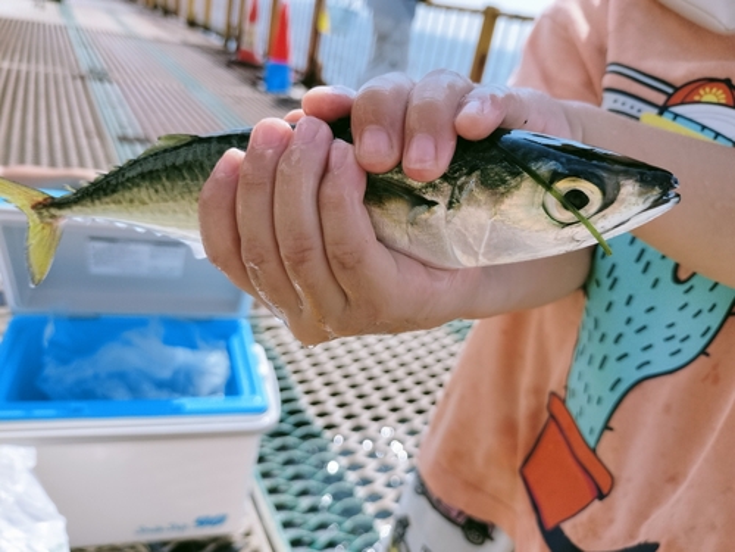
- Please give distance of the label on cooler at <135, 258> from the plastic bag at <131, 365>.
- About 11.0 cm, straight-line.
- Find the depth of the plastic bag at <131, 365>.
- Roughly 77.0 cm.
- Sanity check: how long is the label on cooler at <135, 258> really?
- I'd say 10.1 cm.
